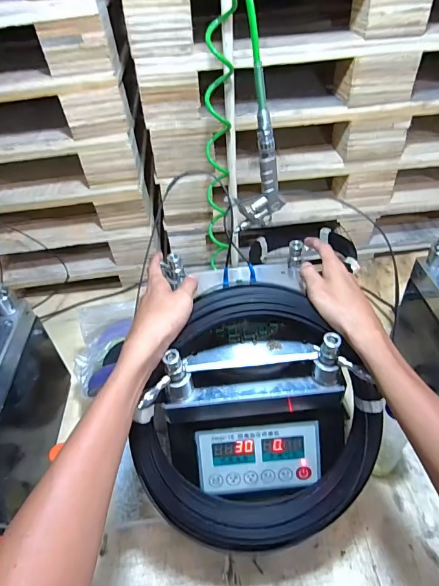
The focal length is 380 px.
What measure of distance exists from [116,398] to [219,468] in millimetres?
209

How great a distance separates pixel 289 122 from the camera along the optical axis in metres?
0.83

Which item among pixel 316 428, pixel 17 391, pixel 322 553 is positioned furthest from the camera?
pixel 17 391

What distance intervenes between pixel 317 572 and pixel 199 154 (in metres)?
0.79

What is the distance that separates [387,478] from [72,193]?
0.88m

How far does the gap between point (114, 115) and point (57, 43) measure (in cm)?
15.2

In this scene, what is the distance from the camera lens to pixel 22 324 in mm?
577

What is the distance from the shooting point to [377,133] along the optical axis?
2.803 ft

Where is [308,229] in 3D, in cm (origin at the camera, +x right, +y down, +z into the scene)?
(24.9, -17.9, 106.0)

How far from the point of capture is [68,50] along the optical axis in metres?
0.72

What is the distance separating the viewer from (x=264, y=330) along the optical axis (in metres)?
0.46

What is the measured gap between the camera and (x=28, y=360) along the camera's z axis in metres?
0.65

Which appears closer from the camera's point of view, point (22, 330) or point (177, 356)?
point (177, 356)

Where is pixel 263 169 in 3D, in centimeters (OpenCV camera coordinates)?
(6.7, -18.7, 57.3)

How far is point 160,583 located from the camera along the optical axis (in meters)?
0.51

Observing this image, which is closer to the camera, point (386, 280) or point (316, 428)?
point (316, 428)

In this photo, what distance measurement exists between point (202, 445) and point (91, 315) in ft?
1.16

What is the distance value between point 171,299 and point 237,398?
0.14 meters

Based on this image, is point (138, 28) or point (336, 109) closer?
point (138, 28)

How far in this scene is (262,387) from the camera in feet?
1.47

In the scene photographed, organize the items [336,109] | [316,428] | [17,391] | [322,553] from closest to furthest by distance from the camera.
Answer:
[316,428] < [322,553] < [17,391] < [336,109]

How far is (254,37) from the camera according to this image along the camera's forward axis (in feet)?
1.51

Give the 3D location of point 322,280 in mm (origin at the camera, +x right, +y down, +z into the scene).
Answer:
(118, -15, 437)
